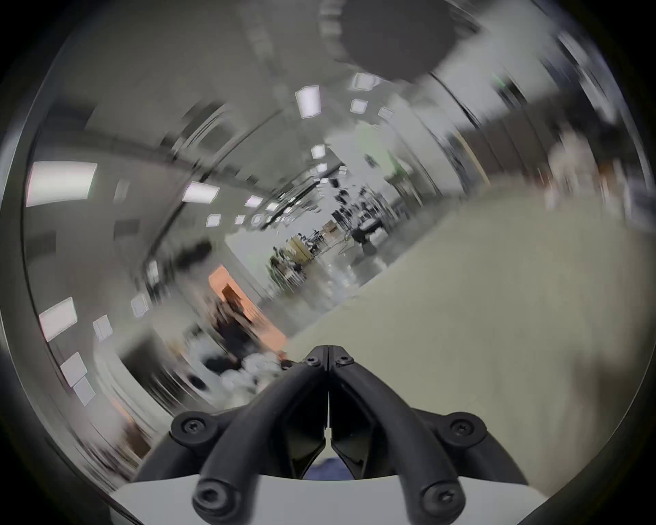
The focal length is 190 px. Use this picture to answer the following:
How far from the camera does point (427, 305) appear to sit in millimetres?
493

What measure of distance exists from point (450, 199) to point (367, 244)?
182.5 centimetres

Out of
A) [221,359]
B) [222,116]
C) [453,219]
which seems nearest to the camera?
[453,219]

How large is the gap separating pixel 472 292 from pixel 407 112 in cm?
277.7

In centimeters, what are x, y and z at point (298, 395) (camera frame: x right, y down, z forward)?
(-1.2, 5.3, 6.5)

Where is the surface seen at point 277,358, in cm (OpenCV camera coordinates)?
(-21.1, 39.6, 72.5)

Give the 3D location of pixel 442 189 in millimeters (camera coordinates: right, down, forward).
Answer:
(1994, -1278, 2857)

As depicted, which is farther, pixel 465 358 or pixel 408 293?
pixel 408 293

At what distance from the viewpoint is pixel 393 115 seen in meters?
2.37

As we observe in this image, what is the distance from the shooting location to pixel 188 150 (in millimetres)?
2271

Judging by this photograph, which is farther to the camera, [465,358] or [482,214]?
[482,214]

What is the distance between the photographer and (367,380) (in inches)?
2.78

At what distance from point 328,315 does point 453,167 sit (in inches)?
102.15

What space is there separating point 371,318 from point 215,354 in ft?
7.75

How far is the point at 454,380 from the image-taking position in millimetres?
259

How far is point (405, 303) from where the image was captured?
0.58 m

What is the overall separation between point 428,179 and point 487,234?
3.26 m

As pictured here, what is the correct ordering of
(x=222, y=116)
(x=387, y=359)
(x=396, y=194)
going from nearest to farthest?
(x=387, y=359) → (x=222, y=116) → (x=396, y=194)

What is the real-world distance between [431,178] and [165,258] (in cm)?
720.0

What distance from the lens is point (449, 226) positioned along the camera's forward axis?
743mm

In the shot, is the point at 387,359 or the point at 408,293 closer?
the point at 387,359

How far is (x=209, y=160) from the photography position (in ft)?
9.50

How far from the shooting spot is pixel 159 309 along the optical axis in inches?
173.15
